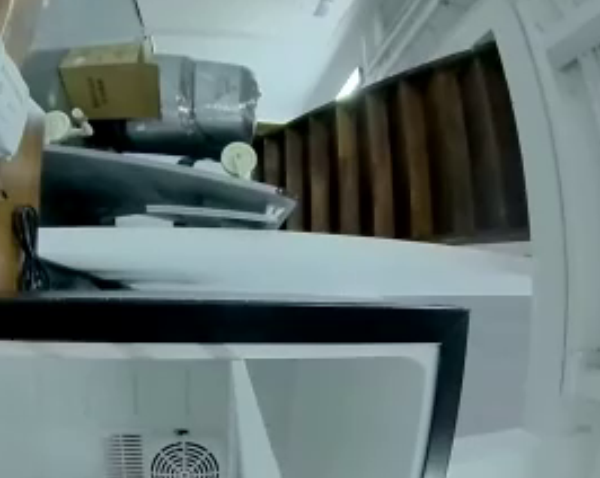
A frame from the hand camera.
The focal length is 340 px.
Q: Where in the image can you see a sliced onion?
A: I can't tell, because I don't see any sliced onion.
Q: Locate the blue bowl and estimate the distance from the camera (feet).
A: The camera can't see the blue bowl from here.
